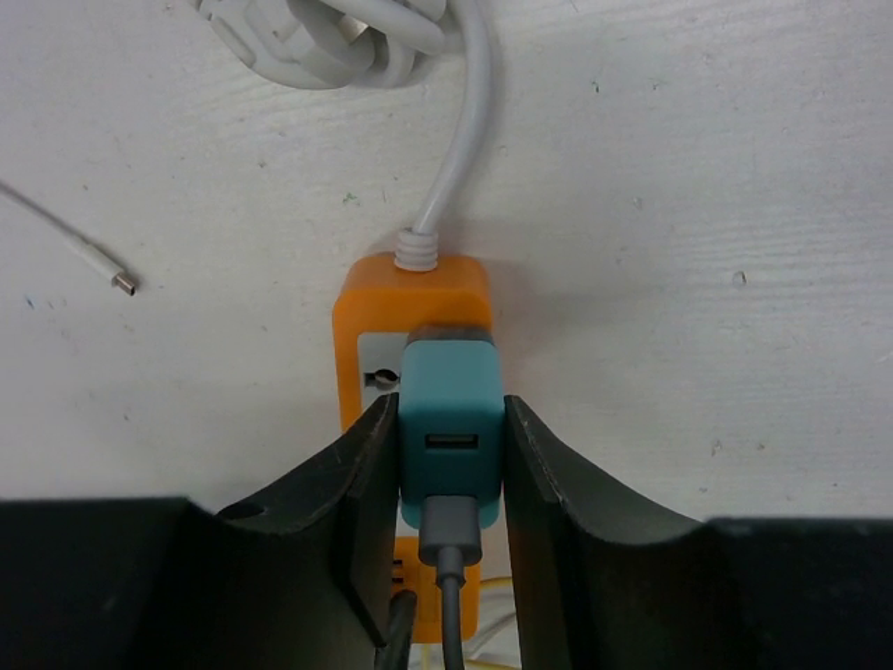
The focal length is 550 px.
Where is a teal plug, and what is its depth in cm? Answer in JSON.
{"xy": [451, 415], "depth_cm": 13.2}
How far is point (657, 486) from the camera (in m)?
0.21
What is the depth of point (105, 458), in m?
0.27
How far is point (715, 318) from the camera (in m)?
0.18
